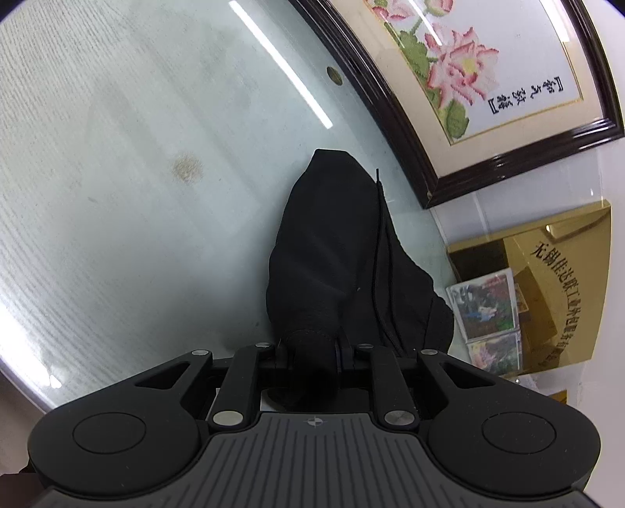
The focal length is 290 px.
depth of point (161, 112) -> Its depth is about 17.8 centimetres.
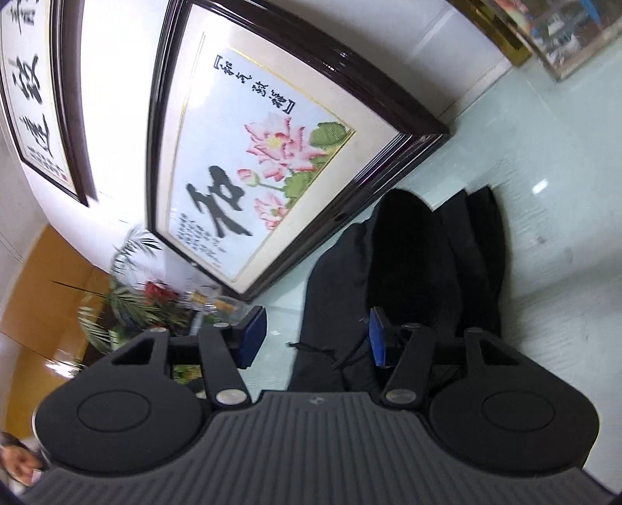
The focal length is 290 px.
depth of point (512, 355) -> Its depth is about 6.5 centimetres.
